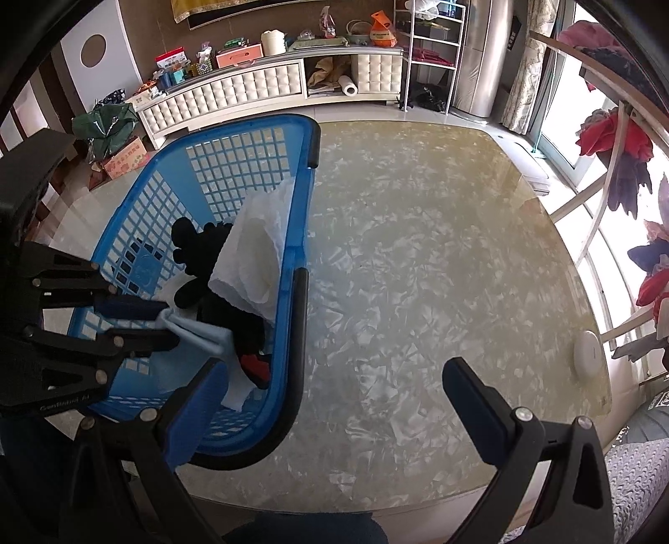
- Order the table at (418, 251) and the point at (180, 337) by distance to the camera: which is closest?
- The point at (180, 337).
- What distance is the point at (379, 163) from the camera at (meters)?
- 0.347 m.
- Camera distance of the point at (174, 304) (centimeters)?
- 20.4 cm.
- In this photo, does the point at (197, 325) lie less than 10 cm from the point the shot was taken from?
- Nope.
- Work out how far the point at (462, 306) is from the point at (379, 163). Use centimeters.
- 24.0 cm.
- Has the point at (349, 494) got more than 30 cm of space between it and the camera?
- Nope.
